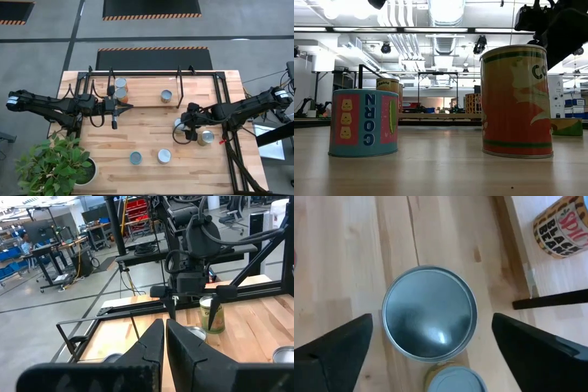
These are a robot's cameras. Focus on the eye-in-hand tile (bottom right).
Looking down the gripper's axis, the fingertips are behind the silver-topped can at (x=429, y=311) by 24 mm.
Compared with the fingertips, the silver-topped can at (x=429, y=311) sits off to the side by 3 mm to the left.
